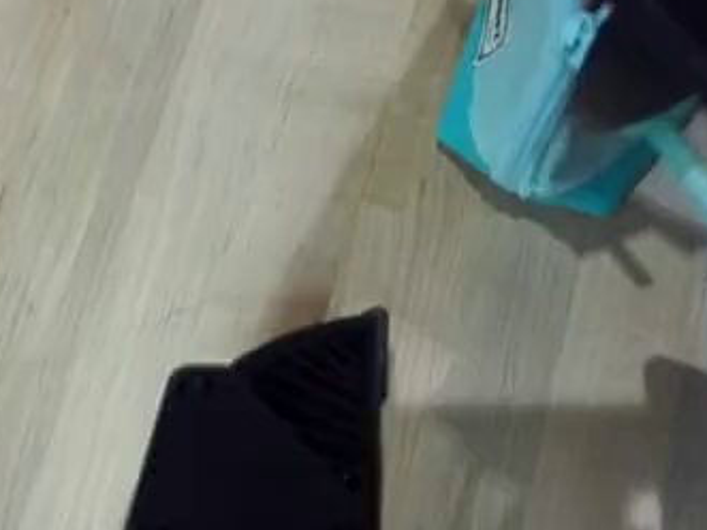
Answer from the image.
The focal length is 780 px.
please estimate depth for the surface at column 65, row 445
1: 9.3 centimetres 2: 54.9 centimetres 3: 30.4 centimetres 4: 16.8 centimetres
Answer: 3
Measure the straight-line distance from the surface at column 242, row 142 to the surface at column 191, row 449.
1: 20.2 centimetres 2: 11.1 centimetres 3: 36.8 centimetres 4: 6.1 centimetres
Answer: 1
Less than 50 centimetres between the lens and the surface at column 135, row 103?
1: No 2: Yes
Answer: 2
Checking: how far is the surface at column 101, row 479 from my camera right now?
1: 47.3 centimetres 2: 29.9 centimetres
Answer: 2
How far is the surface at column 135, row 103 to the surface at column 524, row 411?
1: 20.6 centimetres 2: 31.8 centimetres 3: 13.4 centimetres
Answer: 1
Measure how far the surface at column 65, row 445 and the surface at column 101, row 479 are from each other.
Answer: 2.0 centimetres
